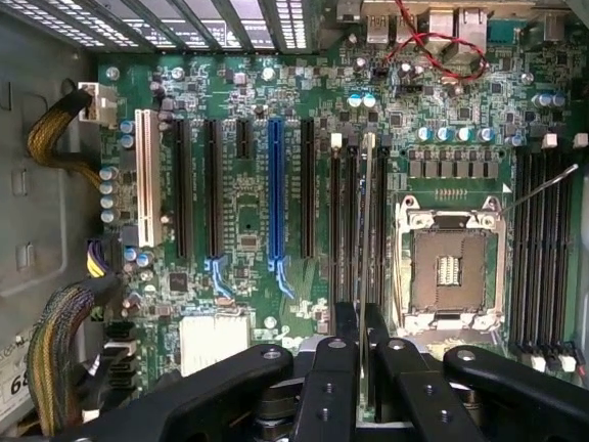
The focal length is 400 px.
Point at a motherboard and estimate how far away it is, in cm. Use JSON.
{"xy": [278, 188], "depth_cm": 25.8}
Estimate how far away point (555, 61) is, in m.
0.266
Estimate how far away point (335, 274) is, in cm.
26.8
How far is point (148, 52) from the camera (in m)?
0.258
